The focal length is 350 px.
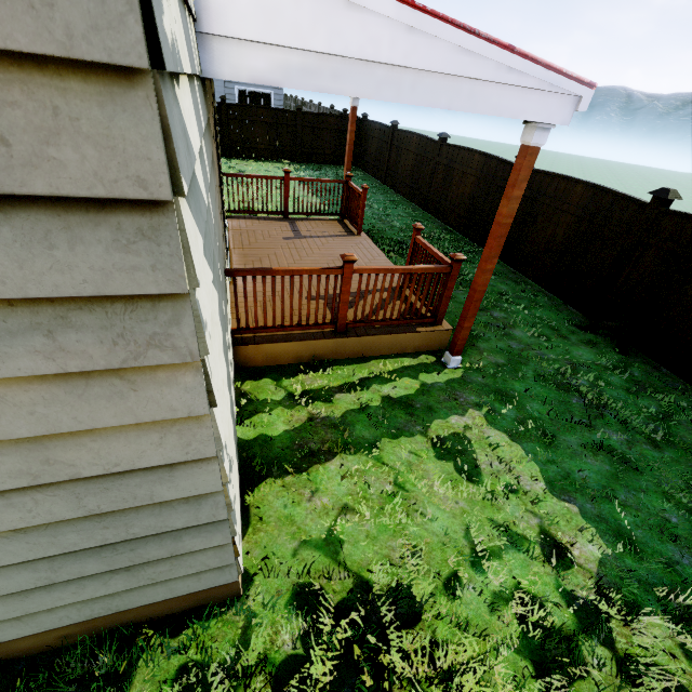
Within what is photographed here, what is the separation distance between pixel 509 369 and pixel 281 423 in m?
3.26

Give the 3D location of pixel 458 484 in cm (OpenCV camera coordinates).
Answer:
(107, 132, 328)

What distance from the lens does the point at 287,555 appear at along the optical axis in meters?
2.62

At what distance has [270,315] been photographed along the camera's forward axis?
4.65 meters

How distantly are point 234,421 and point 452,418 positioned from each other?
96.0 inches

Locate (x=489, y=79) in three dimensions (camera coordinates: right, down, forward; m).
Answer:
(1.12, -2.09, 2.72)

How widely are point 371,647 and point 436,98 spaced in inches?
155

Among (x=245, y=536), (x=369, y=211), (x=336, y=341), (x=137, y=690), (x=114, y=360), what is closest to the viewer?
(x=114, y=360)

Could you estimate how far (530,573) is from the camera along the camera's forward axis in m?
2.70

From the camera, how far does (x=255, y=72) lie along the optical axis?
7.59ft

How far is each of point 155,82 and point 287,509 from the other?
9.55 feet

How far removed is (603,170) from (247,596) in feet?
143

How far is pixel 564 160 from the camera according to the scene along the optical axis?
36.8 m

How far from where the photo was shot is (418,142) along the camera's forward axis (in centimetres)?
1157

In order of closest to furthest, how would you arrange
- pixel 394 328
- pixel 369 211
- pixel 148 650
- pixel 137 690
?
pixel 137 690 < pixel 148 650 < pixel 394 328 < pixel 369 211

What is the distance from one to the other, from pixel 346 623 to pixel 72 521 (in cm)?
184

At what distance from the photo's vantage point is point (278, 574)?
2.49 m

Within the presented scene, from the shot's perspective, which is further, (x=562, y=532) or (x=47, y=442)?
(x=562, y=532)

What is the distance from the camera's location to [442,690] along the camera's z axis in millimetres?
2055

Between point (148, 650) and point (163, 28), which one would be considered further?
point (148, 650)

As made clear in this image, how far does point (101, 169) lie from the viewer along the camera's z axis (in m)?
0.77

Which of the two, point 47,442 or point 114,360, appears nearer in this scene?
point 114,360

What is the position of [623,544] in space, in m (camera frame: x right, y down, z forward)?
(2.40, 1.71, 2.99)
